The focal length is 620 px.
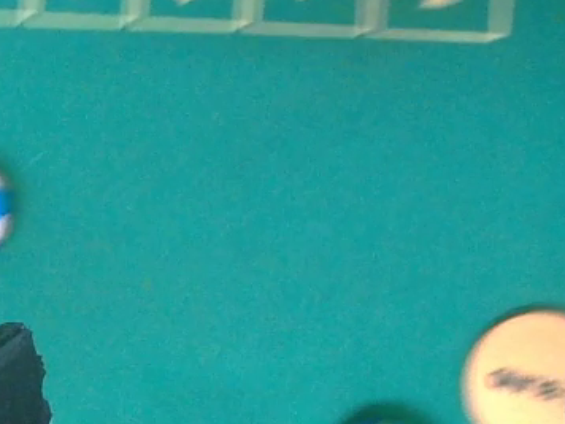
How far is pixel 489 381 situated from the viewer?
0.675ft

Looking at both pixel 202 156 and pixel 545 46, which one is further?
pixel 202 156

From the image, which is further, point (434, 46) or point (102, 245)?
point (102, 245)

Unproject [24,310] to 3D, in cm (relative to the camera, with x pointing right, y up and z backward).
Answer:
(-10.1, -3.8, -25.0)

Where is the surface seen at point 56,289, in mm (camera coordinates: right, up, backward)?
(-87, -30, -246)

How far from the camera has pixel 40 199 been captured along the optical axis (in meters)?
0.246

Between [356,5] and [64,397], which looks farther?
[64,397]

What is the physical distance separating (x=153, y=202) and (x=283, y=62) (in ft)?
0.233

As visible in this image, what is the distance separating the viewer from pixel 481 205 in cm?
20.6

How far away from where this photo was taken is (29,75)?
0.804 feet

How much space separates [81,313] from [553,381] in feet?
0.555

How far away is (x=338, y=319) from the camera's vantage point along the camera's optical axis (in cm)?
22.0

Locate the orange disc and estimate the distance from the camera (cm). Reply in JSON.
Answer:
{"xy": [534, 381], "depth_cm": 20.2}

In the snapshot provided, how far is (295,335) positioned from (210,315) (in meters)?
0.032

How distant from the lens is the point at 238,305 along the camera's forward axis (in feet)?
0.750

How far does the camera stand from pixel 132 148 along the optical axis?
0.236 meters

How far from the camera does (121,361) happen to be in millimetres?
241

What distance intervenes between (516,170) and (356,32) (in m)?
0.072
